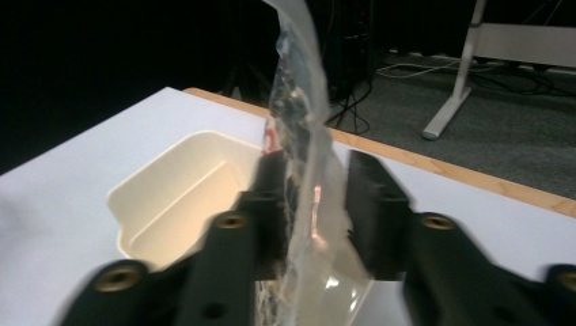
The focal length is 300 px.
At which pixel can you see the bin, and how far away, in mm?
(170, 184), 313 mm

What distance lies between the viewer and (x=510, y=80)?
159.6 centimetres

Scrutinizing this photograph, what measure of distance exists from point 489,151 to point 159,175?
4.433 ft

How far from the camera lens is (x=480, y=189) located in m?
0.321

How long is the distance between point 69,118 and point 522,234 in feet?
4.116

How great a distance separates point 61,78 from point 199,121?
779 millimetres

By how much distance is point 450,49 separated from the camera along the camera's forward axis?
6.009 ft

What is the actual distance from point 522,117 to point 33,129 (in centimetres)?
196.1

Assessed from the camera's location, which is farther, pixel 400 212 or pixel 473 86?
pixel 473 86

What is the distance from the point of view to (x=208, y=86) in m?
1.529

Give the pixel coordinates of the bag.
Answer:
(302, 135)

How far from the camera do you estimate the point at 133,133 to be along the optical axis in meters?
0.522

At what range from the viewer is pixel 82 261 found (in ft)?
1.079

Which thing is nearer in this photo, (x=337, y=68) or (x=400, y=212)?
(x=400, y=212)

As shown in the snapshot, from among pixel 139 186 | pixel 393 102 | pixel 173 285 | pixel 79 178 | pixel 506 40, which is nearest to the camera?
pixel 173 285

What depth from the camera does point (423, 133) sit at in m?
1.338

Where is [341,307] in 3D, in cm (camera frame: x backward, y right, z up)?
(-24.4, 4.6, -12.0)

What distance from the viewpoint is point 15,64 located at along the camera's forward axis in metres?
0.872

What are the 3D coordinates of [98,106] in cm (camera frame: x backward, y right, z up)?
(-109.5, -70.5, 21.3)
